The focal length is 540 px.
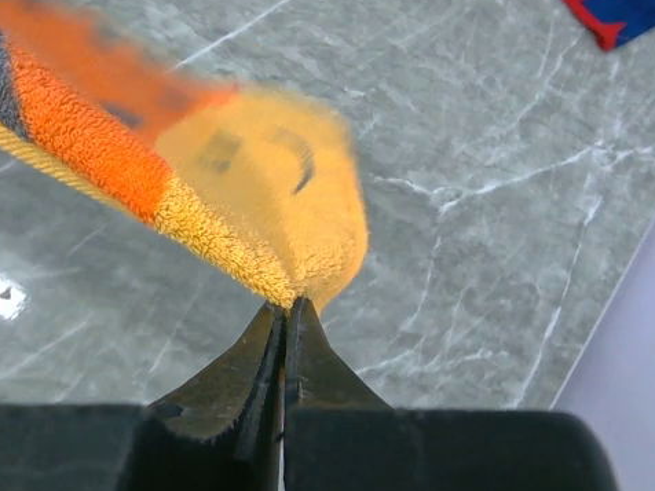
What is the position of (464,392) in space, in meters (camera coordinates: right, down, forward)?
(0.116, 0.125, 0.464)

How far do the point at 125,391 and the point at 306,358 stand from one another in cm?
34.4

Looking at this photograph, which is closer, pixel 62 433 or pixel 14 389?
pixel 62 433

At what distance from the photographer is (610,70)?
0.507 m

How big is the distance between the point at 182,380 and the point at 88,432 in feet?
1.303

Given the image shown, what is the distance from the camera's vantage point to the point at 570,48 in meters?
0.497

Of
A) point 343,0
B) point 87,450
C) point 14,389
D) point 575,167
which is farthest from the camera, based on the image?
point 575,167

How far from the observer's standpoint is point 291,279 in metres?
0.142

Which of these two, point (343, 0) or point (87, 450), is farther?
point (343, 0)

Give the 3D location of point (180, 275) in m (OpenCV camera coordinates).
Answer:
(-0.112, 0.023, 0.408)

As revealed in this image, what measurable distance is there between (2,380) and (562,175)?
48.6 cm

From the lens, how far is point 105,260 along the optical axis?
39.5cm

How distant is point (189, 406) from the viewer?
7.6cm

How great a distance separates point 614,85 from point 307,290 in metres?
0.482

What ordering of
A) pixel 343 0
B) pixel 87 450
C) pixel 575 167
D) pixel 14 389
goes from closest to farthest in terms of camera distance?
pixel 87 450 → pixel 14 389 → pixel 343 0 → pixel 575 167

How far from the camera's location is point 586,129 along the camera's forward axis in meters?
0.499

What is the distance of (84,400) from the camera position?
39.0cm

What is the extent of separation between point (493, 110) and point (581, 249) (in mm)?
149

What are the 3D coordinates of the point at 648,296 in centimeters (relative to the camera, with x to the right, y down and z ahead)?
(28.9, 4.6, 49.3)

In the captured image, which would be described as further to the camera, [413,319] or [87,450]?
[413,319]

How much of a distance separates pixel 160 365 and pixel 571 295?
14.15 inches

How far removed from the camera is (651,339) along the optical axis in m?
0.463

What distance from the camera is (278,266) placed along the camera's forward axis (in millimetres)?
142
